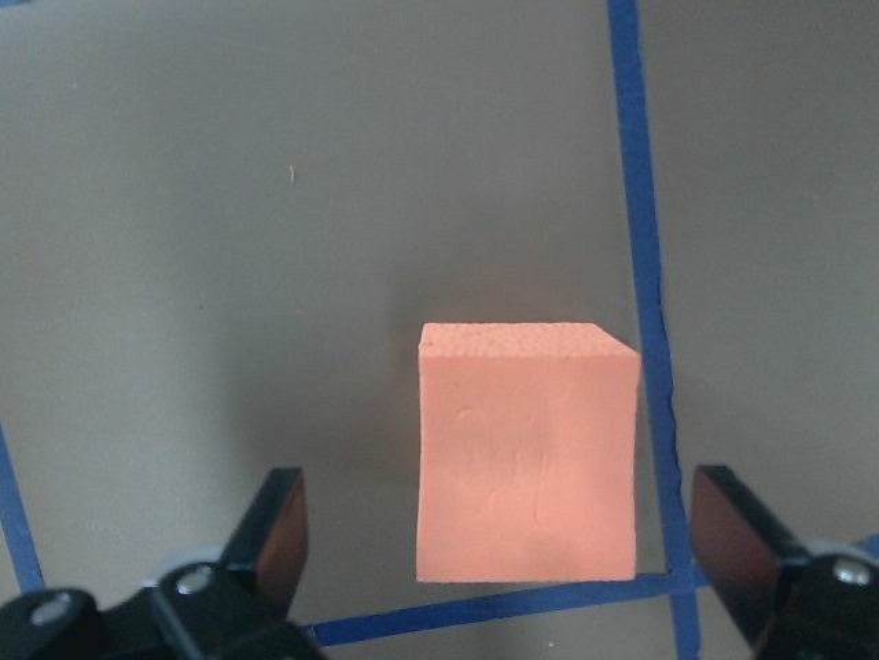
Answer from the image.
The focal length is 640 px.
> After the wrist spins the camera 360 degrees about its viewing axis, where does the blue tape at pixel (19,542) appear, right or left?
left
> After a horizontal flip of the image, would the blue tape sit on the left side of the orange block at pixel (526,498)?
no
